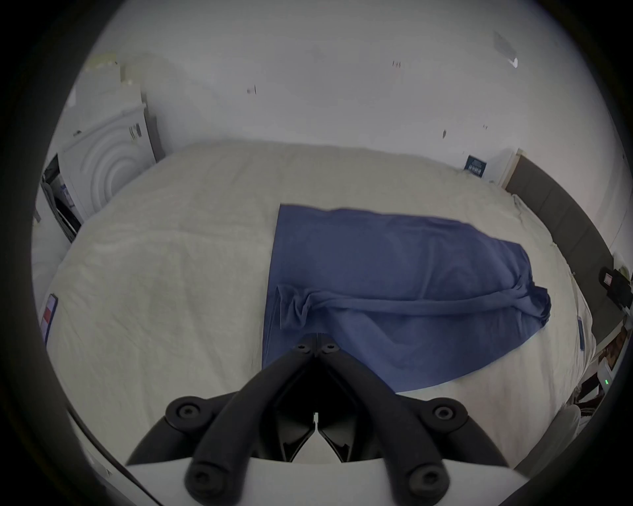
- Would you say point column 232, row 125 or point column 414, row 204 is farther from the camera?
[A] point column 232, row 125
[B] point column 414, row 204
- [A] point column 232, row 125
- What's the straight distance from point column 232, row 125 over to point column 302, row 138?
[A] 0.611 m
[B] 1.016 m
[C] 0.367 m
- [C] 0.367 m
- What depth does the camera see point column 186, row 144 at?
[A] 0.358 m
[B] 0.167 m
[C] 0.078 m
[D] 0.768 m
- [D] 0.768 m
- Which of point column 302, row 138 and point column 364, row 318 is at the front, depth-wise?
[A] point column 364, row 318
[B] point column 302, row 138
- [A] point column 364, row 318
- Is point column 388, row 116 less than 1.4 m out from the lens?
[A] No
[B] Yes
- [B] Yes
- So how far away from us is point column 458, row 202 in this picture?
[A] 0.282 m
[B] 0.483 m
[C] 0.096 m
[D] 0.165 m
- [B] 0.483 m
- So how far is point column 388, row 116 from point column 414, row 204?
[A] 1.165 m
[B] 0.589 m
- [B] 0.589 m
